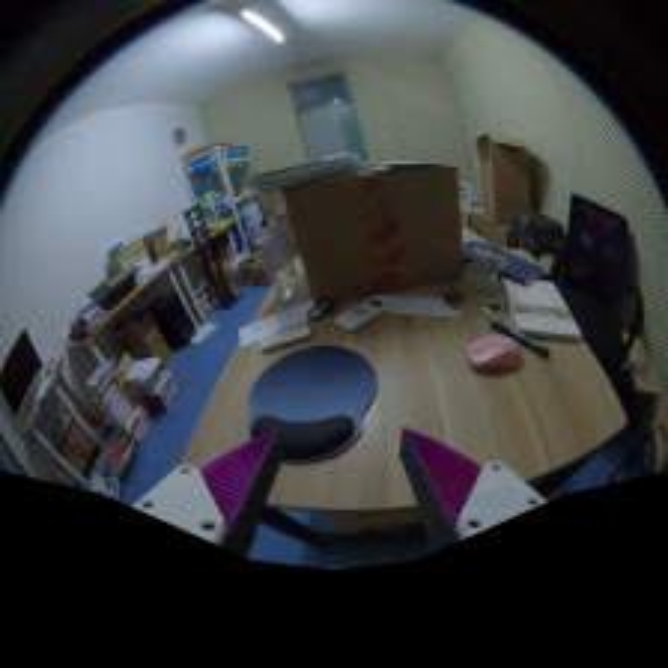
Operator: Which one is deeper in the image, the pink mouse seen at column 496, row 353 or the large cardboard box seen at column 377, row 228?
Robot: the large cardboard box
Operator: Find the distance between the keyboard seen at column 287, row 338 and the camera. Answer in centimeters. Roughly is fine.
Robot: 57 centimeters
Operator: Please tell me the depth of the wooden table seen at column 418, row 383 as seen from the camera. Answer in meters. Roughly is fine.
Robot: 0.41 meters
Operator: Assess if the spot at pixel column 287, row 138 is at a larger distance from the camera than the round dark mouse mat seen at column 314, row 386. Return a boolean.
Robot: true
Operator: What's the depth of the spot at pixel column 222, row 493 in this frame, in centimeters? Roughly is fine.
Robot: 8 centimeters
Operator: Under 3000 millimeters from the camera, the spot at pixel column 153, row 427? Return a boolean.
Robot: true
